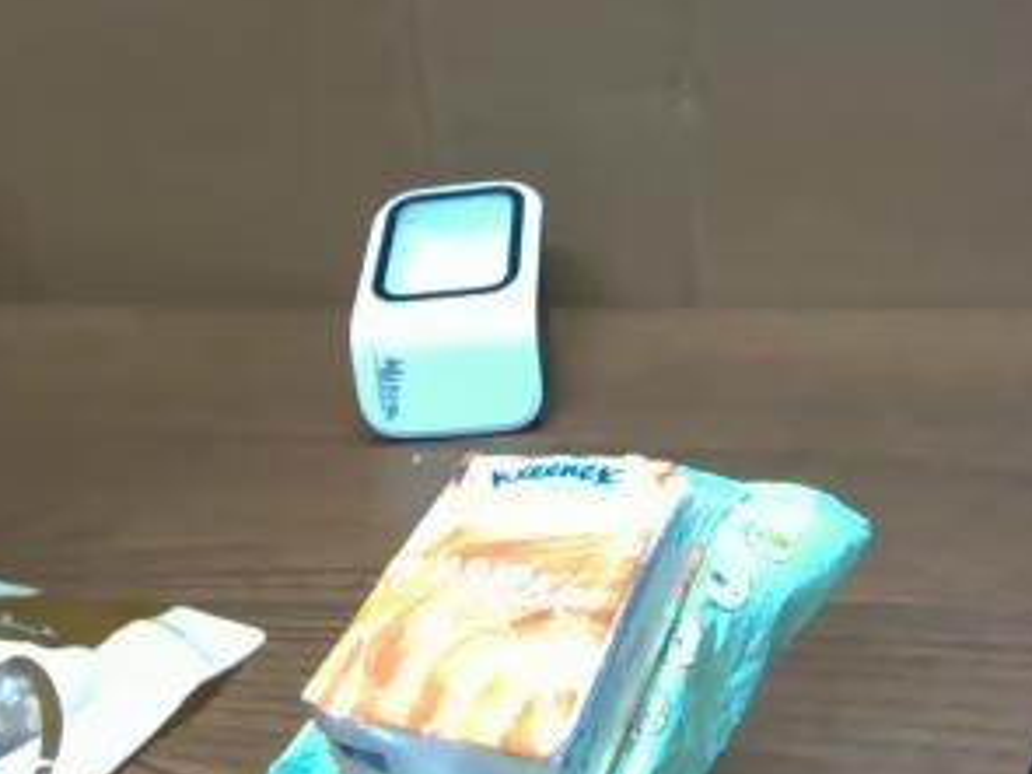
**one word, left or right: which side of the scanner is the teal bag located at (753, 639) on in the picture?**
right

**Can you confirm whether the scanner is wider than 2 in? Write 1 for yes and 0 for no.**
1

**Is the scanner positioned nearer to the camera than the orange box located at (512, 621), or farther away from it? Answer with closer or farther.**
farther

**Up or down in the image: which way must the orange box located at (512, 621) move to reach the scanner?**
up

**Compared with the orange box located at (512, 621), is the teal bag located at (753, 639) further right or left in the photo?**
right

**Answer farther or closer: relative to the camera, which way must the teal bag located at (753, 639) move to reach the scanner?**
farther

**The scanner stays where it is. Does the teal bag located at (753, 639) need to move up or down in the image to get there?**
up

